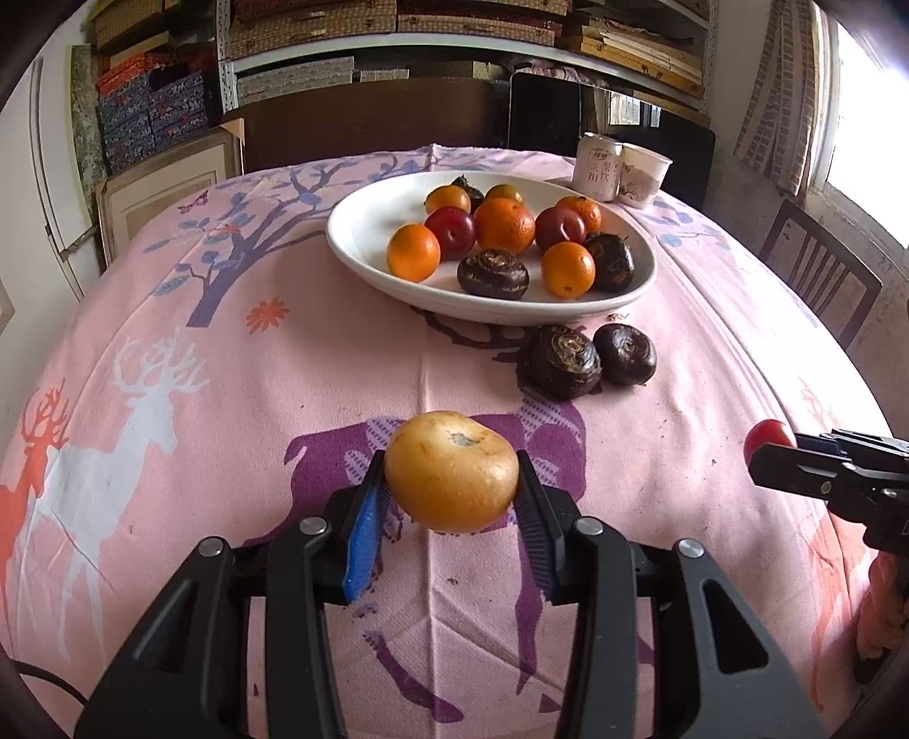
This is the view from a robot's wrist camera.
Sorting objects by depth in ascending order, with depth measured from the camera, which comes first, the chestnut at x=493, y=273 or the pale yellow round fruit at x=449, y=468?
the pale yellow round fruit

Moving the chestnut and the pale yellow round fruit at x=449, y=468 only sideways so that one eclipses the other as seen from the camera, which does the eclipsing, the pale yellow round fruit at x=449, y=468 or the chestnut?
the pale yellow round fruit

